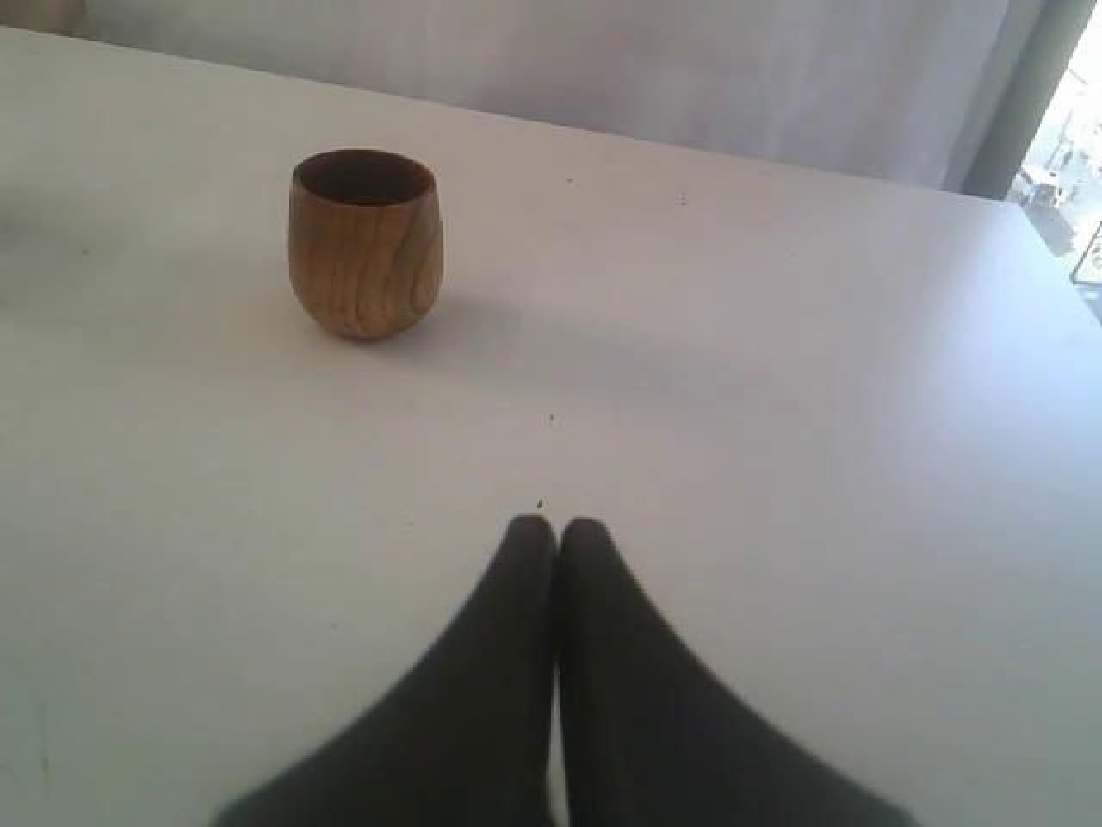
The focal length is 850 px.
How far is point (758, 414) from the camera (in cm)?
42.3
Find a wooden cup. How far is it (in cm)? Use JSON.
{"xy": [365, 242], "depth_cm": 38.4}
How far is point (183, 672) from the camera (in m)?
0.277
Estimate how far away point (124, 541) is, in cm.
31.6
